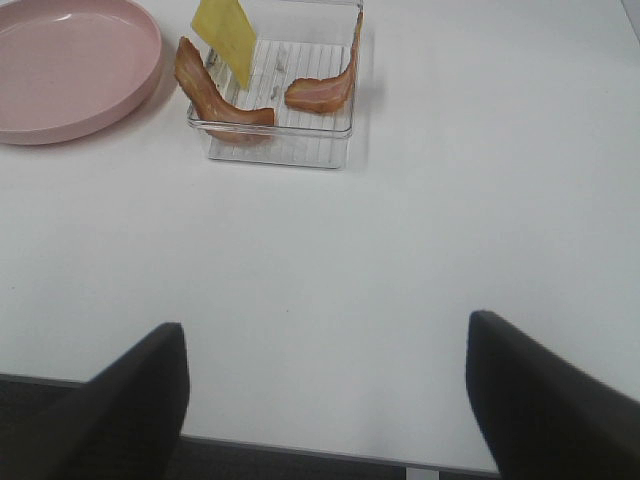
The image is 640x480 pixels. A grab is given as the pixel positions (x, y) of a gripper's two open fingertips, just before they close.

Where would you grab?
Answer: [[177, 111], [282, 98]]

